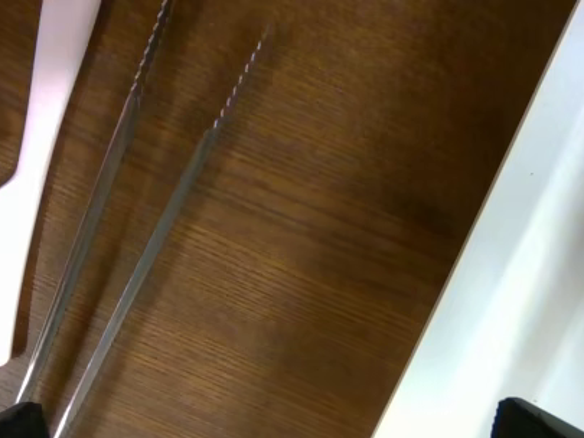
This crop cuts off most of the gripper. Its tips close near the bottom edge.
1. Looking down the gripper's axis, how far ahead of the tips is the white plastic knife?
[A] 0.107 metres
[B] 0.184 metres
A
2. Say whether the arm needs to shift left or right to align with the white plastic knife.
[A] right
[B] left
B
